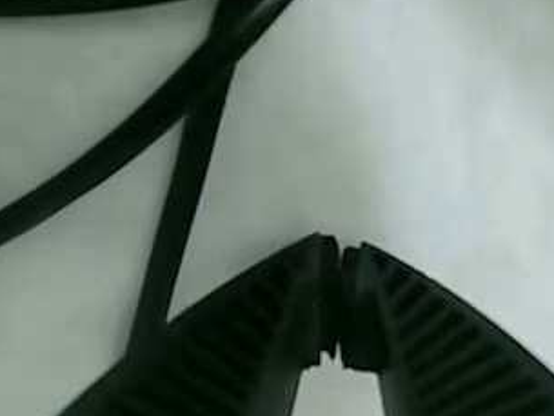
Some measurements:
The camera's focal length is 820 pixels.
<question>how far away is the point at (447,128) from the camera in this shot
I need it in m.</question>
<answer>0.126 meters</answer>
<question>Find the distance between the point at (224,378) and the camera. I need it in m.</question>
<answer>0.099 meters</answer>
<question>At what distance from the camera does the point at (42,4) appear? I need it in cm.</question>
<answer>12.0 centimeters</answer>
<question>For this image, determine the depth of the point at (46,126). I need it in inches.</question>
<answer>5.2 inches</answer>
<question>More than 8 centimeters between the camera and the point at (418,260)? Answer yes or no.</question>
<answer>yes</answer>
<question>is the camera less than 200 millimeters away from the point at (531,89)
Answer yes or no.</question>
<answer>yes</answer>
